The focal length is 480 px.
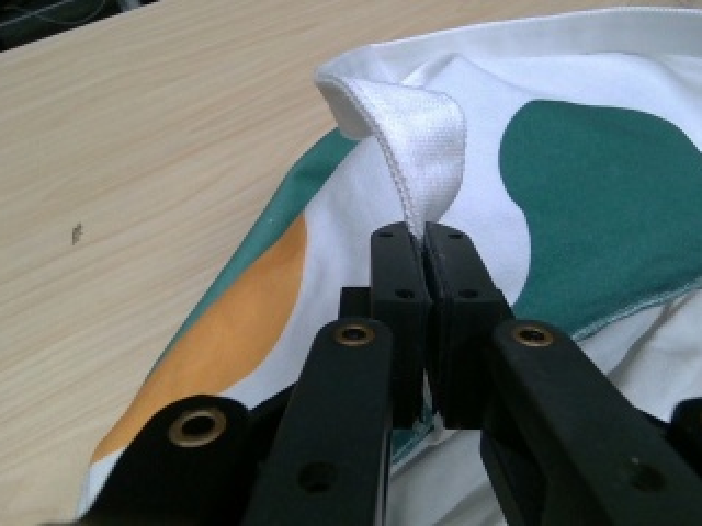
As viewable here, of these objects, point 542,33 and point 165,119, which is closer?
point 542,33

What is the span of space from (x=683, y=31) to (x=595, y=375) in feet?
0.797

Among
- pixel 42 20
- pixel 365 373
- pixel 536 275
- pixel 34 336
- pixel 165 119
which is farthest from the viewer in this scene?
pixel 42 20

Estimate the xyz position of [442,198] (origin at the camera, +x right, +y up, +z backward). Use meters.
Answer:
(0.025, 0.018, -0.129)

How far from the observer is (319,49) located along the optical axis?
38.7cm

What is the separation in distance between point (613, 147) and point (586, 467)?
0.189 metres

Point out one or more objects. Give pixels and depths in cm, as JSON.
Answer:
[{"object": "hem", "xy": [409, 136], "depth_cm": 11.5}]

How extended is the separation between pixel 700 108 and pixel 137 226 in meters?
0.313

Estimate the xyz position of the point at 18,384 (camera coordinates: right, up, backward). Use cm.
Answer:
(-16.5, -6.1, -24.7)

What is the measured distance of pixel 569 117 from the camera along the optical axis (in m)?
0.207

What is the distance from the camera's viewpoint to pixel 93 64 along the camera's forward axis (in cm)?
38.8

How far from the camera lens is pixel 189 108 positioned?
1.165 feet

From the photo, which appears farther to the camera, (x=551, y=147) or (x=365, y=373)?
(x=551, y=147)

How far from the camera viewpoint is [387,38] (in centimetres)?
39.2

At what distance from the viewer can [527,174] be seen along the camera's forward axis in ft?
0.628

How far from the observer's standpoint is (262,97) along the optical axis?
35.8 centimetres

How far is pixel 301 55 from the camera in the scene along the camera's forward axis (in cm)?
38.3

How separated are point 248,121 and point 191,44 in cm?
11.0
